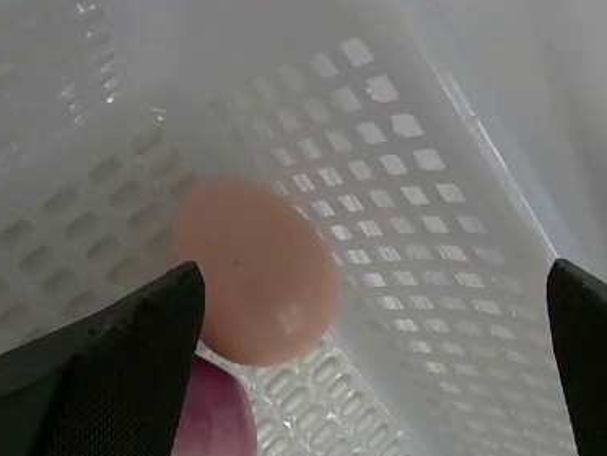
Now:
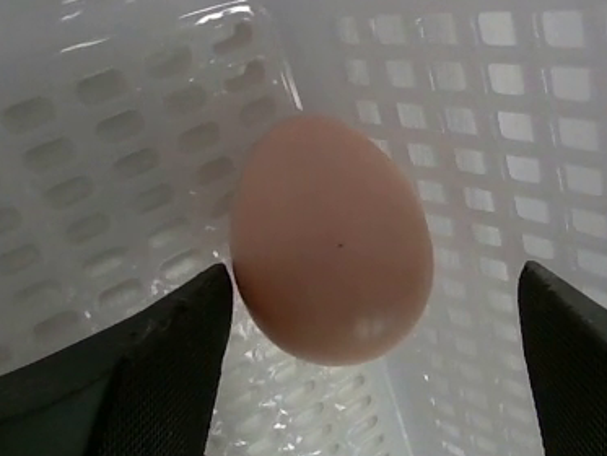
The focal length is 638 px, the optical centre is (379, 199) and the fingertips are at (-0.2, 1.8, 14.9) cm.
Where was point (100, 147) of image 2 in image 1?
[72, 244]
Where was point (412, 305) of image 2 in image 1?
[322, 302]
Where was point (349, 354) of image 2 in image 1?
[287, 350]
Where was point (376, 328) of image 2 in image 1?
[298, 324]
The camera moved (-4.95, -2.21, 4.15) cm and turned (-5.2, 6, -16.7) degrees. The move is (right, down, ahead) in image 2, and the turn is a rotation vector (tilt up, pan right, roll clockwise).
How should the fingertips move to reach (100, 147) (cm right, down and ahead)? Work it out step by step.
Match in image 1: (72, 244)
Lens distortion: small
Without the rotation = (72, 244) rotated by (5.2, -6, 16.7) degrees = (-7, 82)
Shift in x = -7 − 100 = -107 px
Pixels from centre = -7 − 379 = -386 px
Depth = (focal length × move right − pixels from centre × move ahead) / shift = (638 × (-4.95) − (-386) × 4.15) / (-107) = (-3158.1 − (-1601.9)) / (-107) = -1556.2 / (-107) = 14.5 cm
Right of the camera = (x − centre x) × depth / focal length = (100 − 379) × 14.5 / 638 = -6.3 cm
Down from the camera = (y − centre y) × depth / focal length = (147 − 199) × 14.5 / 638 = -1.2 cm
From the fingertips = (right, down, depth) − fingertips = (-6.3, -1.2, 14.5) − (-0.2, 1.8, 14.9) = (-6.1, -3.0, -0.4) cm
Between the fingers? no
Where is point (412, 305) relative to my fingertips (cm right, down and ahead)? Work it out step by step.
Match in image 1: (322, 302)
Lens distortion: small
Without the rotation = (322, 302) rotated by (5.2, -6, 16.7) degrees = (236, 215)
Shift in x = 236 − 412 = -176 px
Pixels from centre = 236 − 379 = -143 px
Depth = (focal length × move right − pixels from centre × move ahead) / shift = (638 × (-4.95) − (-143) × 4.15) / (-176) = (-3158.1 − (-593.45)) / (-176) = -2564.65 / (-176) = 14.6 cm
Right of the camera = (x − centre x) × depth / focal length = (412 − 379) × 14.6 / 638 = 0.8 cm
Down from the camera = (y − centre y) × depth / focal length = (305 − 199) × 14.6 / 638 = 2.4 cm
From the fingertips = (right, down, depth) − fingertips = (0.8, 2.4, 14.6) − (-0.2, 1.8, 14.9) = (1.0, 0.6, -0.3) cm
Between the fingers? yes
